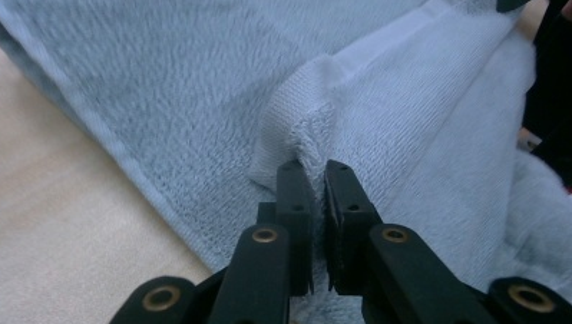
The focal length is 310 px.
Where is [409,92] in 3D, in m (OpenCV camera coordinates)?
(0.065, -0.037, 0.165)

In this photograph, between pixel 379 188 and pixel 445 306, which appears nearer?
pixel 445 306

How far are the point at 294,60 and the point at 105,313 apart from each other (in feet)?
0.464

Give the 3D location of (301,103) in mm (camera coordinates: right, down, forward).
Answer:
(6, -21, 112)

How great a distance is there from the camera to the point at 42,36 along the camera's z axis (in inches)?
4.01

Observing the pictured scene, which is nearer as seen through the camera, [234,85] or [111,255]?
[111,255]

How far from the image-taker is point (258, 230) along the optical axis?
72mm

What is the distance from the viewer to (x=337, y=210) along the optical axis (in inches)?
3.08

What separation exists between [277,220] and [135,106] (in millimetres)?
74

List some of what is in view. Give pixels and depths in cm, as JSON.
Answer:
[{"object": "towel", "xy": [380, 116], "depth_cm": 14.1}]

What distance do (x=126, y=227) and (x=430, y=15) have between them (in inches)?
9.08

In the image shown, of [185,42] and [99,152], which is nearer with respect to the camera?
[99,152]

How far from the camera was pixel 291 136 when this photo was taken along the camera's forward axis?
0.105 metres

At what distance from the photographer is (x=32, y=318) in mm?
93

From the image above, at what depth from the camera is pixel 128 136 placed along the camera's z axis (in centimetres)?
10.4

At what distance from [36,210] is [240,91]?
9.2cm

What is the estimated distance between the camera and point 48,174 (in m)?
0.116

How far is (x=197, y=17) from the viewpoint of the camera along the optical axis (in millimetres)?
160
